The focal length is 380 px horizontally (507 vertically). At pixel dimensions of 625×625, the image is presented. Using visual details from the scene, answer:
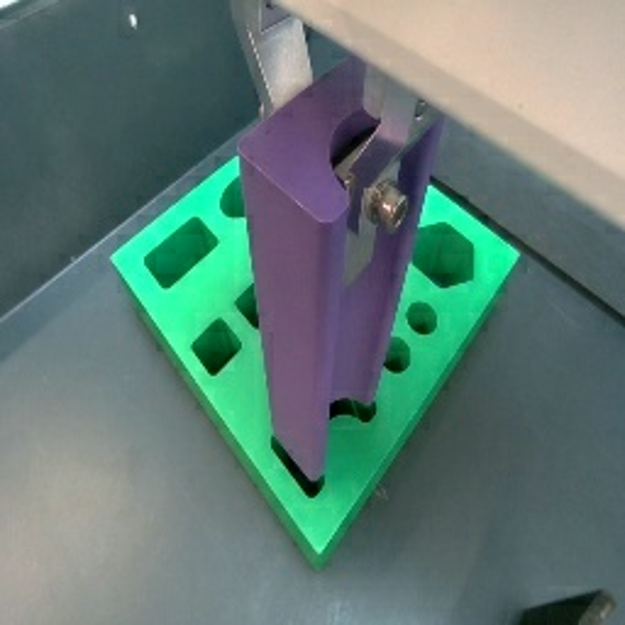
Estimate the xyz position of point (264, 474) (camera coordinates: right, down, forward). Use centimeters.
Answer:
(-2.4, 7.1, 22.2)

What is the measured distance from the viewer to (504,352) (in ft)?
1.031

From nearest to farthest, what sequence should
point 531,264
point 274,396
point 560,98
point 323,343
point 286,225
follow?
point 560,98 → point 286,225 → point 323,343 → point 274,396 → point 531,264

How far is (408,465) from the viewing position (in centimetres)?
27.4

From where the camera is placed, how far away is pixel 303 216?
10.3cm

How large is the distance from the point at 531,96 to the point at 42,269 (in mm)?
394

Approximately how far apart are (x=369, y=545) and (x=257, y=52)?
0.229 metres

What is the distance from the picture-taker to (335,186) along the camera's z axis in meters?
0.104

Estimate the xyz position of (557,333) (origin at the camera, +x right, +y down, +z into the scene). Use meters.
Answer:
(0.216, 0.013, 0.322)

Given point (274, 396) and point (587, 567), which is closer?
point (274, 396)

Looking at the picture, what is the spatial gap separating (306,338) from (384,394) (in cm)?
12.3

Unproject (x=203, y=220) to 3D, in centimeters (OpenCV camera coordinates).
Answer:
(-8.3, -5.6, 31.2)

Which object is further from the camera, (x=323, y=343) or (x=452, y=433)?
(x=452, y=433)

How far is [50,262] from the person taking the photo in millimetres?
345

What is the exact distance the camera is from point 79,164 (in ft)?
1.112

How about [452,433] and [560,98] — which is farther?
[452,433]

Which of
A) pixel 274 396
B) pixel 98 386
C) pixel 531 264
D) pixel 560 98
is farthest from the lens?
pixel 531 264

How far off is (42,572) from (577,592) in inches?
13.46

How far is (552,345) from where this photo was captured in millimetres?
317

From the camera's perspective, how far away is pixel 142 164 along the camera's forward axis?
1.238 feet

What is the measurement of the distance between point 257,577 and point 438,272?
236mm

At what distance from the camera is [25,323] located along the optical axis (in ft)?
1.081

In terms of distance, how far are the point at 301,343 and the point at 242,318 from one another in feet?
0.448
